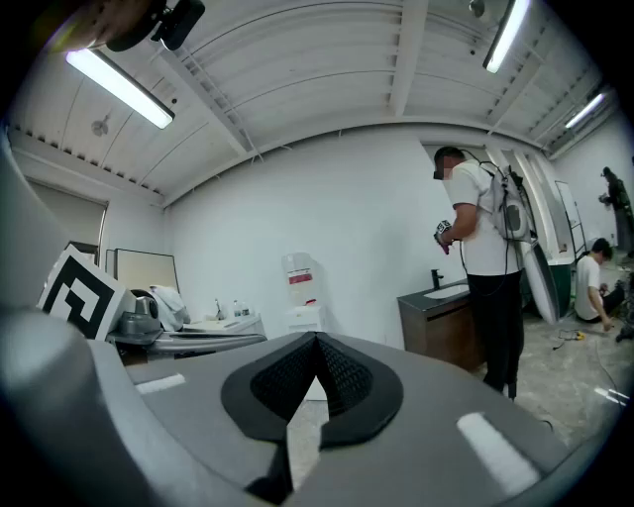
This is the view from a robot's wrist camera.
By my estimate, the spot at pixel (385, 268) is 124 centimeters from the camera.
From where the picture was taken, the spot at pixel (334, 277) is about 133 centimeters away.
The dispenser @ (302, 315) lies at roughly 112 centimeters from the camera.
The distance from the camera to the spot at pixel (390, 315) is 121 centimeters.
The z-distance from the camera to the spot at pixel (419, 172) is 120 centimeters.
The distance from the camera to the spot at pixel (431, 288) comes out to 114 centimeters.
In this photo, of the spot at pixel (281, 118) and the spot at pixel (236, 177), the more distant one is the spot at pixel (236, 177).
